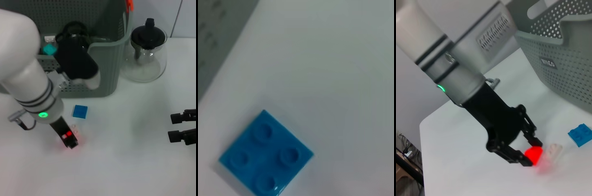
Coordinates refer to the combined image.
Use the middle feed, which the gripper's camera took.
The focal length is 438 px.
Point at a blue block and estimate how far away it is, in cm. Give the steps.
Pixel: (266, 157)
Edge pixels: (241, 184), (289, 131)
Span in the image = √((289 - 241)² + (184 - 131)²) = 72 px
True span ≈ 3.1 cm
Distance from the camera = focal length · true span / span in the image = 438 · 3.1 / 72 = 18.9 cm
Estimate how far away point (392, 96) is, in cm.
21.2
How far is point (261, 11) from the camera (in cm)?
22.0
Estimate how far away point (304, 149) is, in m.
0.198
